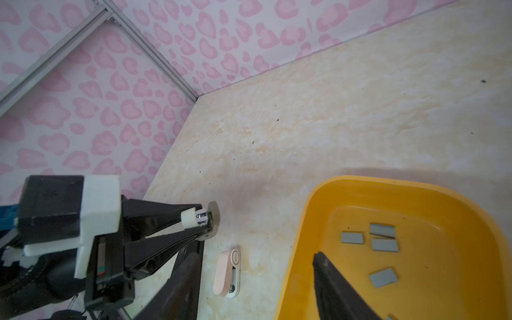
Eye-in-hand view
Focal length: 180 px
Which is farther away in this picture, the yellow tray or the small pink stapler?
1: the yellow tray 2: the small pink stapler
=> 2
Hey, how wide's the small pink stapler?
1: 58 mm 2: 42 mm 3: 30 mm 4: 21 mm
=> 2
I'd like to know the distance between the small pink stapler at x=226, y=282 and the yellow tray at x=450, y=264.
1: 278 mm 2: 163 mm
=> 1
